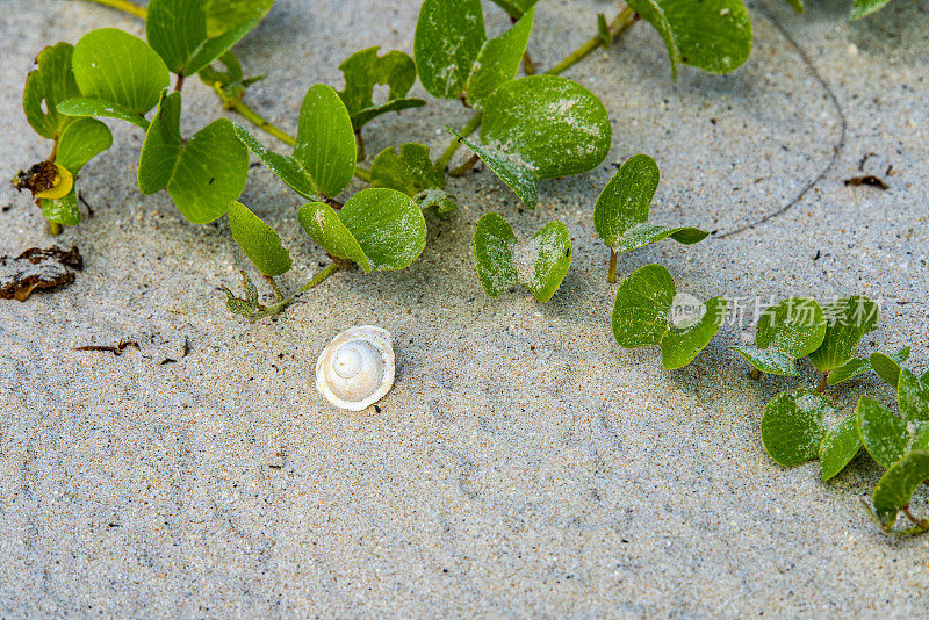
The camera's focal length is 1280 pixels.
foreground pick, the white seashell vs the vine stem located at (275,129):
The white seashell
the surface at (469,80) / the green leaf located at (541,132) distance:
4 cm
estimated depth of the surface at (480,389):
51 cm
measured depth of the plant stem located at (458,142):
56 cm
